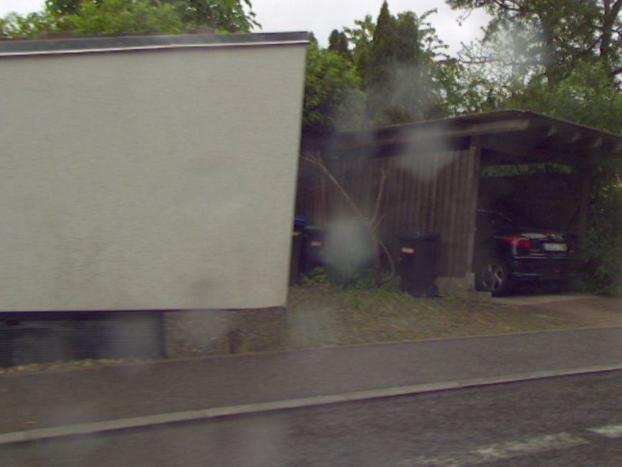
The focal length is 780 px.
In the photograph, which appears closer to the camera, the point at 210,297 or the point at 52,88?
the point at 52,88

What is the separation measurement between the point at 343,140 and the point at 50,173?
7.29 m

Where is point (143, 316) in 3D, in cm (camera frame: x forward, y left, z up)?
(687, 147, -70)

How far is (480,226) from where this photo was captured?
36.9ft

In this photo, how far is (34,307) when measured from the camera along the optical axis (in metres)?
6.36

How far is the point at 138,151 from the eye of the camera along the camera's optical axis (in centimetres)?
677

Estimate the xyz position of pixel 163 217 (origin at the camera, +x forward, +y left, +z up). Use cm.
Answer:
(692, 131, 14)

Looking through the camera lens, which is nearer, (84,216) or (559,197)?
(84,216)

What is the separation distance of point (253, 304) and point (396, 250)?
14.3 feet

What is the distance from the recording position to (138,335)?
6862 mm

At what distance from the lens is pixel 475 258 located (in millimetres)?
12147

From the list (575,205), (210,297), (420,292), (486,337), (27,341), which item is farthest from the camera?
(575,205)

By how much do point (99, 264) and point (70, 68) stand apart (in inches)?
62.8

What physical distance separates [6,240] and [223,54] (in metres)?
2.45

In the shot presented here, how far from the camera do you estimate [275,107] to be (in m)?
7.39

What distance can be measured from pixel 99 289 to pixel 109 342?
17.5 inches

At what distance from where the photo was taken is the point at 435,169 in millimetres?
11521

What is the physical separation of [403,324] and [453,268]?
9.53 ft

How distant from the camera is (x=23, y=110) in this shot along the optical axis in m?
6.25

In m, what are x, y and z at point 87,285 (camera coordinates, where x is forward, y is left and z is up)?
(6.60, 1.88, -0.43)

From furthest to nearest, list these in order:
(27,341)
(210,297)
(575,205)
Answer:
(575,205), (210,297), (27,341)

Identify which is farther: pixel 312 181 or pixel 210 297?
pixel 312 181

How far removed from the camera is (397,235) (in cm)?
1139
